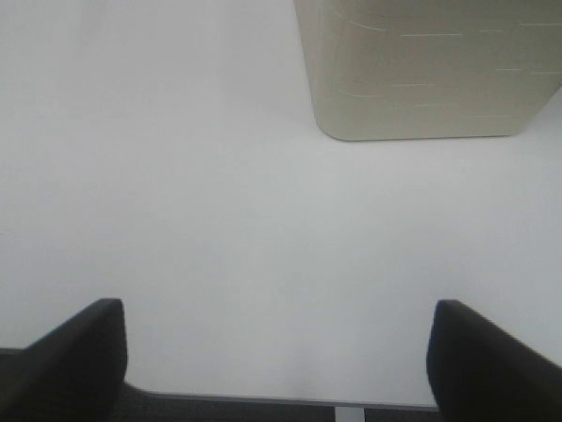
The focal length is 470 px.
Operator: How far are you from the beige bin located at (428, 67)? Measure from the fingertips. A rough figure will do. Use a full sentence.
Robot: The straight-line distance between the gripper tips and the beige bin located at (428, 67) is 31 centimetres.
